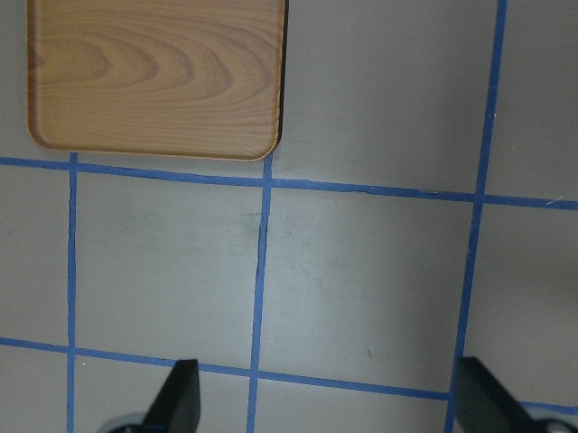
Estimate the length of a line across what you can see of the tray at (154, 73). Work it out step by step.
Actual size ≈ 31.1 cm
Edge pixels: (27, 80), (283, 80)
Size in the image = 283 − 27 = 256 px
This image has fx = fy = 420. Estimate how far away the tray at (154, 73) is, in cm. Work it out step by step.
Distance = focal length × actual size ÷ size in the image = 420 × 31.1 ÷ 256 = 51.0 cm
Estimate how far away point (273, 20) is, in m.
0.466
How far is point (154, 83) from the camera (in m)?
0.489
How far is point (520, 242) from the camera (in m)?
0.469
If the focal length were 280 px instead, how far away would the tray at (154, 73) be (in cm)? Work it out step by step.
Distance = focal length × actual size ÷ size in the image = 280 × 31.1 ÷ 256 = 34.0 cm
